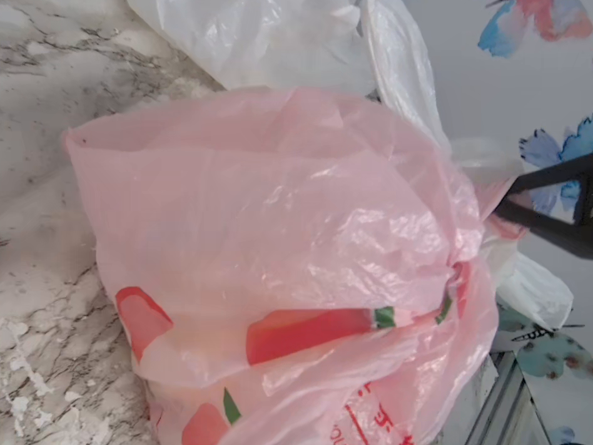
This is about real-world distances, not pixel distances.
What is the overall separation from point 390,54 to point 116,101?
0.194 m

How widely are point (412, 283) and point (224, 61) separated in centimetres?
26.6

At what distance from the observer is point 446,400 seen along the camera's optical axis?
174 millimetres

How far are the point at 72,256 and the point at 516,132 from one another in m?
0.619

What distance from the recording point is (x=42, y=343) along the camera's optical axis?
0.697ft

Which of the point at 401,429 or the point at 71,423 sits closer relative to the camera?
the point at 401,429

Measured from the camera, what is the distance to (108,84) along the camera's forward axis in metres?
0.316

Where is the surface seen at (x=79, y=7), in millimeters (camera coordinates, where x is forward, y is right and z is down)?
(319, -170, -160)

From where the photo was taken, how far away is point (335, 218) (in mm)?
151

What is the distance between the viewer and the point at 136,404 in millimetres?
245

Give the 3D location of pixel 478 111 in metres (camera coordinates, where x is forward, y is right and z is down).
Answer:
(0.695, 0.240, -0.140)

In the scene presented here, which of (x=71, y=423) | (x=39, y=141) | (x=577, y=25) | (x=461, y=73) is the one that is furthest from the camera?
(x=461, y=73)

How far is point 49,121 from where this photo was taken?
0.265 m

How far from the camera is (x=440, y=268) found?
0.563 ft

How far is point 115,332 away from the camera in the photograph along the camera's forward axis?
0.251 m

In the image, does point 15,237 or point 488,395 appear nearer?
point 15,237

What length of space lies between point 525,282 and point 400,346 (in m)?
0.281

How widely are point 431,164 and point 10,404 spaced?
23.1cm

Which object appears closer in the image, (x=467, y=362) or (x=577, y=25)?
(x=467, y=362)

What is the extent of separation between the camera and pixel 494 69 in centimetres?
67.7

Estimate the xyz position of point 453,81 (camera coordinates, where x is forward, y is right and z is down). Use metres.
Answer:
(0.703, 0.208, -0.182)

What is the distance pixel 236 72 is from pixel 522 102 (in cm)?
45.0

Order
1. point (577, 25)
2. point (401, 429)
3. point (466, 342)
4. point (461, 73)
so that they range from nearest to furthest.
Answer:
point (401, 429)
point (466, 342)
point (577, 25)
point (461, 73)
